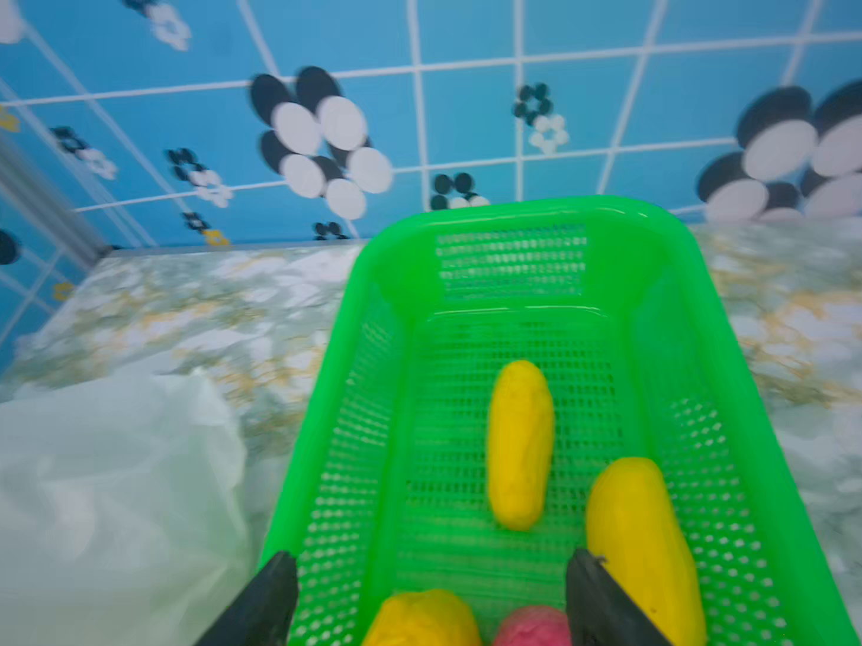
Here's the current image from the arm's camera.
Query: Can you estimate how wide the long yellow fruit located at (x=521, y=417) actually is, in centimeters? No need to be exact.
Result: 4 cm wide.
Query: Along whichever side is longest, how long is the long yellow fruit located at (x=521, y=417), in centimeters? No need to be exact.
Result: That's around 11 cm.
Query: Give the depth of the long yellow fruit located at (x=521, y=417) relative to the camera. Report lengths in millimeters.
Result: About 280 mm.
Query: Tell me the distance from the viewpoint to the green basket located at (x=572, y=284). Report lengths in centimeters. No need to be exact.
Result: Maybe 37 cm.
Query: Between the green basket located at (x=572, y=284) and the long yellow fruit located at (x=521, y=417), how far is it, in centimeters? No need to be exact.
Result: Just about 15 cm.
